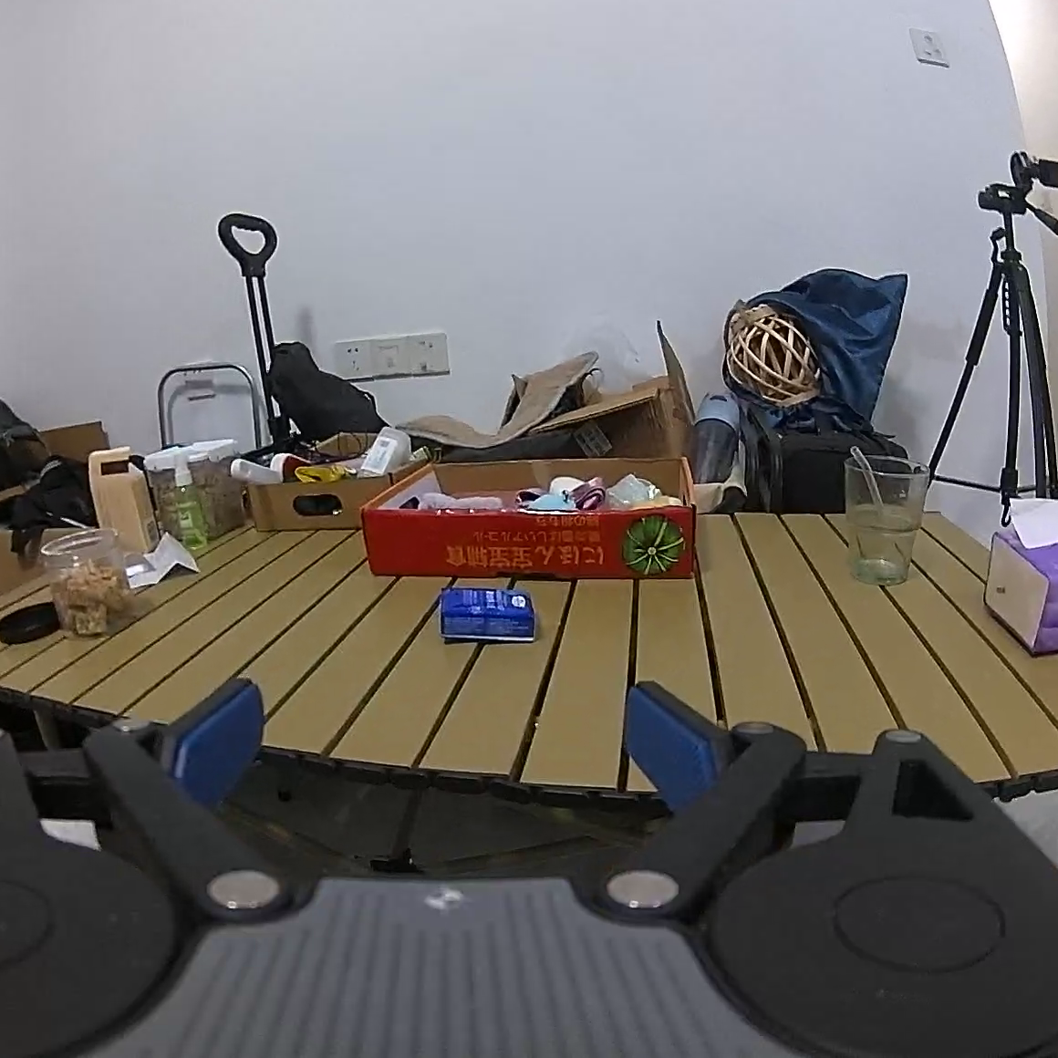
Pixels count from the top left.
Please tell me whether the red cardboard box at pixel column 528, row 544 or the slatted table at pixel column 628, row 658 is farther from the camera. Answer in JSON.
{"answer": "red cardboard box"}
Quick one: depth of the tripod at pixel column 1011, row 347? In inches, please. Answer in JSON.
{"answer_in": 33.1}
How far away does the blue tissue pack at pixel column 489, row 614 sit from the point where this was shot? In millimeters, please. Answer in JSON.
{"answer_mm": 517}
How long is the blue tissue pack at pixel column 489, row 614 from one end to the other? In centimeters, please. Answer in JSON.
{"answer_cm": 7.6}
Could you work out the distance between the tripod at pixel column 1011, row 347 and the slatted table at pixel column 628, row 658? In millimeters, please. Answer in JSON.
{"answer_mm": 1013}
